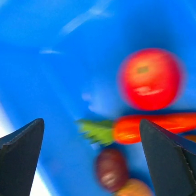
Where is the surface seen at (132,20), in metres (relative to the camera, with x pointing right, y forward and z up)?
(0.053, 0.273, 0.119)

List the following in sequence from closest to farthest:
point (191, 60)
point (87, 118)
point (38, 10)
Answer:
1. point (38, 10)
2. point (191, 60)
3. point (87, 118)

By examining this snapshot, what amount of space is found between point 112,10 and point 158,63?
0.126m

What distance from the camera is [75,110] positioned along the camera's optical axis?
0.318 m

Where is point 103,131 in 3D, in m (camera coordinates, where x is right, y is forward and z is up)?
(0.009, 0.287, -0.054)

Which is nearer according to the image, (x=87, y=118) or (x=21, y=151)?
(x=21, y=151)

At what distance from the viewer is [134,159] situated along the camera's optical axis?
302 millimetres

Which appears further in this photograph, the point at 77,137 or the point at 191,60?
the point at 77,137

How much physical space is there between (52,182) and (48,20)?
0.222 meters

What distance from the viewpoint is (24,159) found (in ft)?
0.348

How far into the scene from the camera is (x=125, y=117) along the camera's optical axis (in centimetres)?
27.7

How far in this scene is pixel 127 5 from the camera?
0.272 metres

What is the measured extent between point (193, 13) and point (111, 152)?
235 mm

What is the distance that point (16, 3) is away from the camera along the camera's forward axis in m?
0.204

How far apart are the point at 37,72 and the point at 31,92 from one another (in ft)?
0.156

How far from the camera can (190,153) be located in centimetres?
7.7

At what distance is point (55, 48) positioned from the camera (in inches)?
12.26
